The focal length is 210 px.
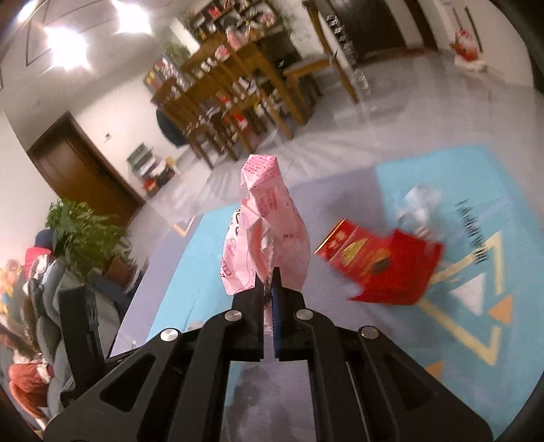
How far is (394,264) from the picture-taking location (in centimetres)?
15.9

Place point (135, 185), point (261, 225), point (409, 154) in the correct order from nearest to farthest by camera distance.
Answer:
point (261, 225) → point (409, 154) → point (135, 185)

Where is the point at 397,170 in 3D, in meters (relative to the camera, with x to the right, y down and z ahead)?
(0.210, -0.085, 0.293)

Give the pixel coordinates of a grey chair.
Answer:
(52, 336)

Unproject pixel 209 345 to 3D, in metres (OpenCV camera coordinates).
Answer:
(-0.021, 0.043, 0.062)

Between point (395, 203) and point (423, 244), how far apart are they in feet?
0.409

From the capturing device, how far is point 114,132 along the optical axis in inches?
90.07

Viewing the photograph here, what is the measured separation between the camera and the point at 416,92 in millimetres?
1045

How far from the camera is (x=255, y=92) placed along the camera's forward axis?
3.958 feet

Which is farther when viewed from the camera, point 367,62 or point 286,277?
point 367,62

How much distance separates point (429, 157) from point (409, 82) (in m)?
1.697

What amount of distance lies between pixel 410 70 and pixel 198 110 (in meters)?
2.159

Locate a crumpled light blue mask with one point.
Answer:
(420, 203)

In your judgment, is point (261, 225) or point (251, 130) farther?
point (251, 130)

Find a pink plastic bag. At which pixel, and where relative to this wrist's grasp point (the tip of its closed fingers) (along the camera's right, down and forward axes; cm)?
(263, 234), offset (-0.5, -2.9, 0.5)

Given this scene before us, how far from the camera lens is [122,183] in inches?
98.68

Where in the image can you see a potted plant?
(81, 238)

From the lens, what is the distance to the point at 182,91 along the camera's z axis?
1.296 m

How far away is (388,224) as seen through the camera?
24.6 centimetres

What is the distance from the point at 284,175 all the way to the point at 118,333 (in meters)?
1.034

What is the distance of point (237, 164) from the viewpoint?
163.1 cm
